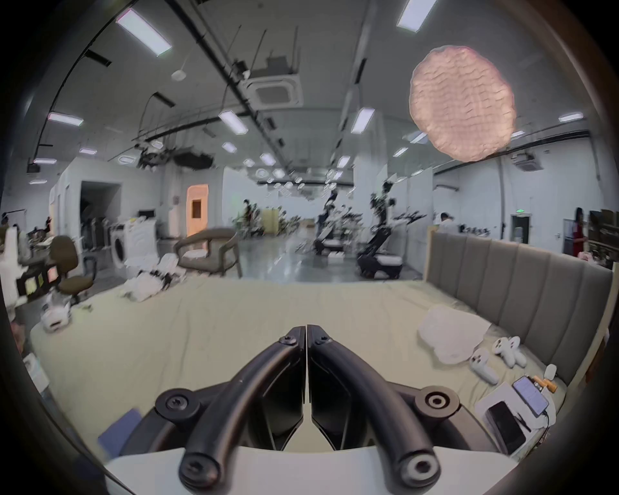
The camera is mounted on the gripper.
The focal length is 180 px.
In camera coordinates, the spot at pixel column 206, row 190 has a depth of 6.63 m.
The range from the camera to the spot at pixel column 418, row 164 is 6.90 m.
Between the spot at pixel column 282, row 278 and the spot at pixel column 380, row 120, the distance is 6.34 m.
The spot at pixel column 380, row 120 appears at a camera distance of 5.21 m.
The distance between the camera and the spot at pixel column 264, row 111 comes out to 5.40 m.
